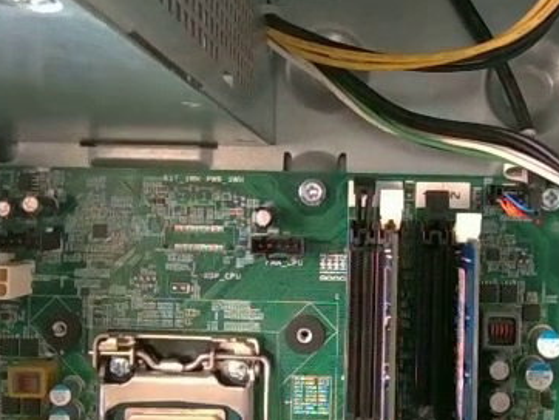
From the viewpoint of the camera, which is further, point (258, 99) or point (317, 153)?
point (317, 153)

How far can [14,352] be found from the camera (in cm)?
19.7

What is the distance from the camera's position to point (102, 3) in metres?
0.066

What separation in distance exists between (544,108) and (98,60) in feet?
0.491

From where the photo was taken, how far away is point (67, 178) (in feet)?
0.646

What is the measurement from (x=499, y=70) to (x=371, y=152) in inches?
1.90

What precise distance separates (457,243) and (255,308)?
0.064 meters

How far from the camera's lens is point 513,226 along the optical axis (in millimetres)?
180

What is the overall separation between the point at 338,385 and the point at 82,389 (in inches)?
3.06

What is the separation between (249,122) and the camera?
154mm

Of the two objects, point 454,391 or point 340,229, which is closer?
point 454,391

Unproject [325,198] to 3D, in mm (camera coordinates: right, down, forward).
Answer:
(14, -4, 187)

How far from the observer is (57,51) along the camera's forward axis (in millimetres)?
83

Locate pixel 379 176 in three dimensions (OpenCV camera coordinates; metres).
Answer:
(0.031, -0.010, 0.186)

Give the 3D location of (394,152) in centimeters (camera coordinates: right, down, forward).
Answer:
(3.6, -1.8, 19.1)

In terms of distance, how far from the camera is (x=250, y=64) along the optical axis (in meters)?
0.152

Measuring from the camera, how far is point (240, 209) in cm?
19.1

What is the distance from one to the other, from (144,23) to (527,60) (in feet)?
0.486

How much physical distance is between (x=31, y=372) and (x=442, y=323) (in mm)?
122

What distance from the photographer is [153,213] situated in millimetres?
194

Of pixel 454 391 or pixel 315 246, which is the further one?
pixel 315 246
